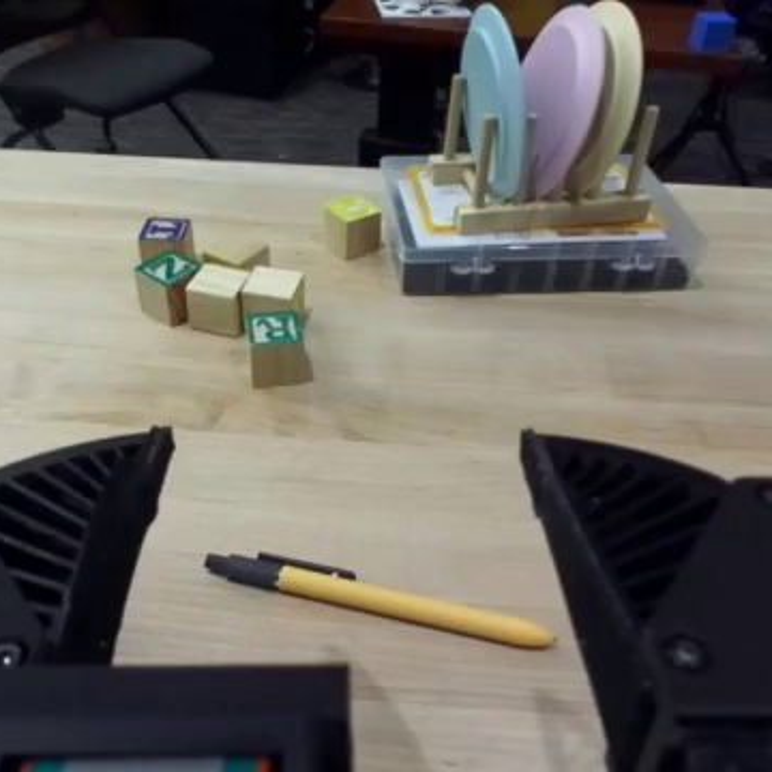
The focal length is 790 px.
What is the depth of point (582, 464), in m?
0.160
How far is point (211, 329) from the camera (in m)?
0.469
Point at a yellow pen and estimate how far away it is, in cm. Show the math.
Position in the image: (271, 571)
Opposite edges: (206, 557), (551, 635)
Size in the image = √((551 − 206)² + (635 − 557)²) = 354 px
Actual size ≈ 14.7 cm
Depth = focal length × actual size ÷ size in the image = 790 × 14.7 ÷ 354 = 32.8 cm
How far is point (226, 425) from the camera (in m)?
0.412
